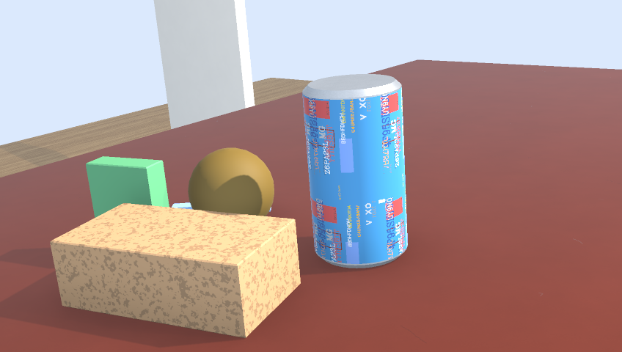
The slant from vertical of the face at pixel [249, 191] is 14 degrees.
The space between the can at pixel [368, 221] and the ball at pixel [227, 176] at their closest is 5 cm.
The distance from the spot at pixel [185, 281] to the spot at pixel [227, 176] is 13 cm.
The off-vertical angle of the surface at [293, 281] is 0 degrees.
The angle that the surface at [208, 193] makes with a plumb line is 13 degrees.
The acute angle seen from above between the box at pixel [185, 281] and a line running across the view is 25 degrees.
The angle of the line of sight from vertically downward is 73 degrees.
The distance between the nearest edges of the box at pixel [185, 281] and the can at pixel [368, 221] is 3 cm.
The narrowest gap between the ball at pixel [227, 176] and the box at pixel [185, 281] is 4 cm.
